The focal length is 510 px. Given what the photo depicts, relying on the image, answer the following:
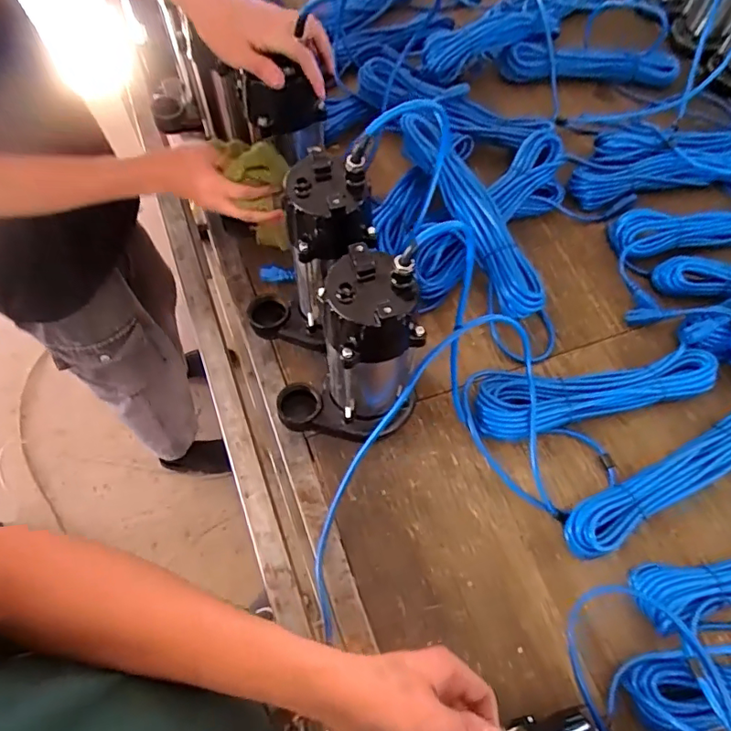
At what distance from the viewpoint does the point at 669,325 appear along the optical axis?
776 mm

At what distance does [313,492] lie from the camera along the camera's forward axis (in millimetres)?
649

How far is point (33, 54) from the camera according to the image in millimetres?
655

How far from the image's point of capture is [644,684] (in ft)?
1.69

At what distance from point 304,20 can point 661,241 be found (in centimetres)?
60.6

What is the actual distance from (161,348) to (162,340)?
0.61 inches

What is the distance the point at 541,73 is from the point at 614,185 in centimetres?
33.0

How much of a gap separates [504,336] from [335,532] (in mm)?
409

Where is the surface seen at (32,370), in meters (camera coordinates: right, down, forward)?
(-1.002, 0.023, 1.572)

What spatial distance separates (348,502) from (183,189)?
442 millimetres

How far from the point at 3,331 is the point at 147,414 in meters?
0.83

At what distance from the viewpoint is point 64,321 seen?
84.3cm

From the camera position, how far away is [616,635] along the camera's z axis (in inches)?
22.80

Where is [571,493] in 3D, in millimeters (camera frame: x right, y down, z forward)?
(275, 173, 661)

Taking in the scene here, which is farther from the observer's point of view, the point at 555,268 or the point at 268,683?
the point at 555,268

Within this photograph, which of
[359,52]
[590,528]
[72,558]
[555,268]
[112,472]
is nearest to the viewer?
[72,558]

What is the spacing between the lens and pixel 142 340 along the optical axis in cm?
97.4

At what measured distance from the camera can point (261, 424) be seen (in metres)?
1.44

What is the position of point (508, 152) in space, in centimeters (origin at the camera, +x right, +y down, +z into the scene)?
(25.7, -37.5, 94.5)

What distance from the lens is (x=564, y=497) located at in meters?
0.66

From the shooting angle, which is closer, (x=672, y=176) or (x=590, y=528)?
(x=590, y=528)

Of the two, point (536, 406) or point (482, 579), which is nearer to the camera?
point (482, 579)

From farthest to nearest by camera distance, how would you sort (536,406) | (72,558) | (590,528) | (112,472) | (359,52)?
(112,472) → (359,52) → (536,406) → (590,528) → (72,558)
